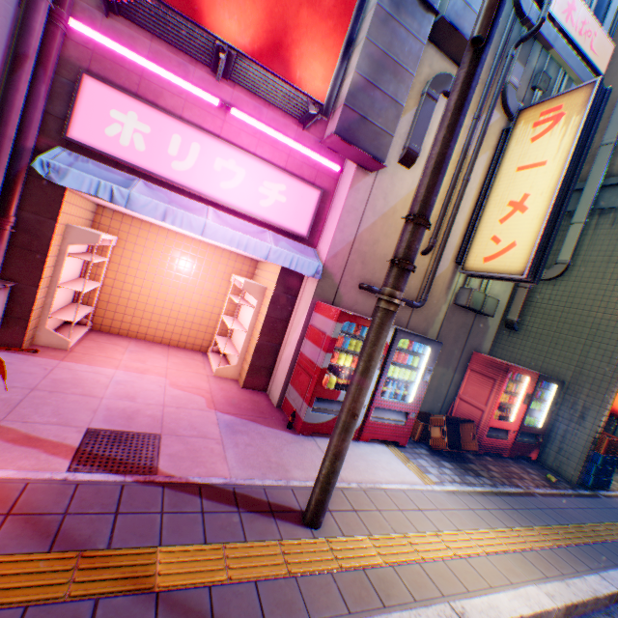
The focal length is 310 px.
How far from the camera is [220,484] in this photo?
3.23 meters

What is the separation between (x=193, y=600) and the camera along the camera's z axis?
6.81 ft

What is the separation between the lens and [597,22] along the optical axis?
7.06 meters

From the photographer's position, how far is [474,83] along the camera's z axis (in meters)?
2.81

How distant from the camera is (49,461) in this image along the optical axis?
281cm

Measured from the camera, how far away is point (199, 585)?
7.15ft

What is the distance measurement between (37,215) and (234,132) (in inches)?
123

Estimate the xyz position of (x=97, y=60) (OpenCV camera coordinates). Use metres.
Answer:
(-2.90, -3.40, 4.22)

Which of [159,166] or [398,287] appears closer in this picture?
[398,287]

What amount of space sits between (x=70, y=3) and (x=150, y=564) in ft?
19.7

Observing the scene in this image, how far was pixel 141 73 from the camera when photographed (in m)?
4.43

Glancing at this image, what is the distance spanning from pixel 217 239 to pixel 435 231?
163 inches

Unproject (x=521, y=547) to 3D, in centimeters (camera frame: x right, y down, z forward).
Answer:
(266, 299, 387)

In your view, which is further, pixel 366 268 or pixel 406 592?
pixel 366 268

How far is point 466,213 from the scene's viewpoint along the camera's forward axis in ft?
21.5

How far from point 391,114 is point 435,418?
18.4 feet

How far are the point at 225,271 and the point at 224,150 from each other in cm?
295

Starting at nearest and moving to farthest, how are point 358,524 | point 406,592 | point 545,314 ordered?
1. point 406,592
2. point 358,524
3. point 545,314

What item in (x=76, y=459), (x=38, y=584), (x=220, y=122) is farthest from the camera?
(x=220, y=122)

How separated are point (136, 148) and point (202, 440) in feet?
13.8

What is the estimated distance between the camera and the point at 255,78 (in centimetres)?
460

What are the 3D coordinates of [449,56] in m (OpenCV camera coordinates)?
(2.55, -4.57, 5.60)
